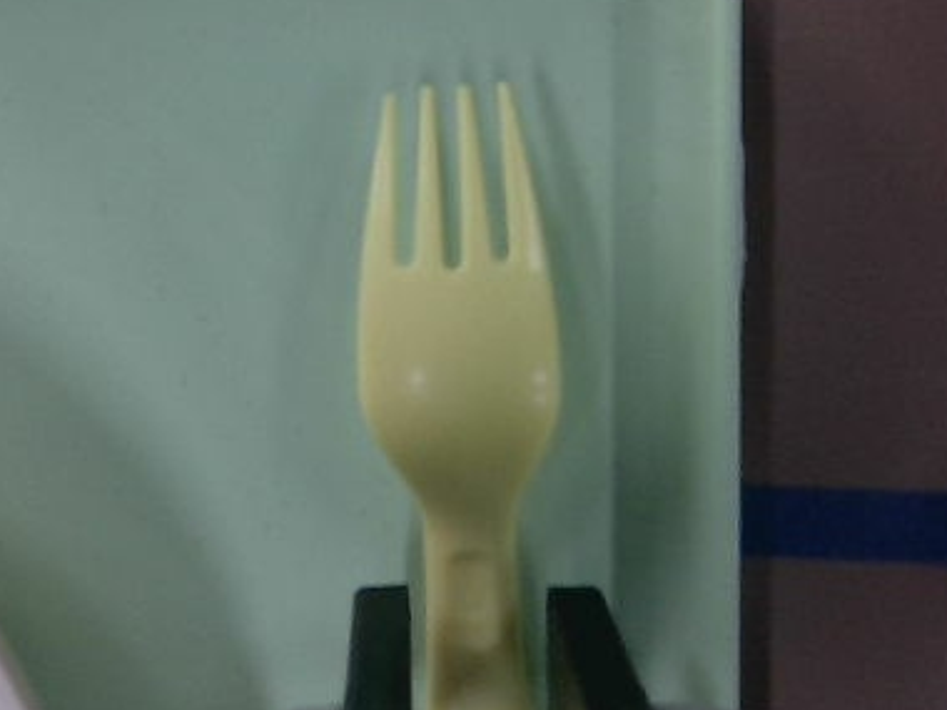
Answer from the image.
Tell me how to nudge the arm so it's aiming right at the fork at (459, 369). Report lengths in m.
0.003 m to the left and 0.042 m up
